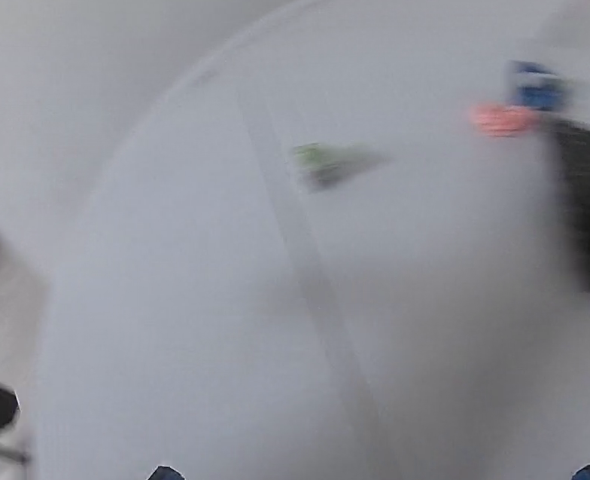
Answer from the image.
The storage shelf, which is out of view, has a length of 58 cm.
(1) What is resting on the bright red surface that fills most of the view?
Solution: The surface is not bright red but pale grey or white, and a few small blurry items rest on it.
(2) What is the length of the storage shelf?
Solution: The storage shelf is stated to be 58 cm long.
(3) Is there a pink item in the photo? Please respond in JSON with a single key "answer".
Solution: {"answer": "yes"}
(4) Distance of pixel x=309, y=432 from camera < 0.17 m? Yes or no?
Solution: no
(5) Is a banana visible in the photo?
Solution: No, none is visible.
